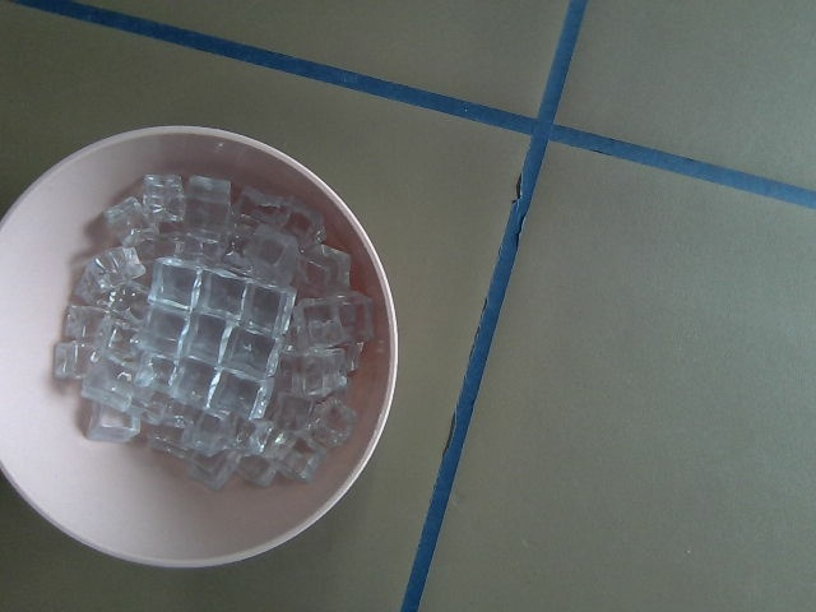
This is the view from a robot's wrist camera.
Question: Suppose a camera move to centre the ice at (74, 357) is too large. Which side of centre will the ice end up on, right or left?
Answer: right

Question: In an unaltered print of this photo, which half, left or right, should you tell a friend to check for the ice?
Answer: left

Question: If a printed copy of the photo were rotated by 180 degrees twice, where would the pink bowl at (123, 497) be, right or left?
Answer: left

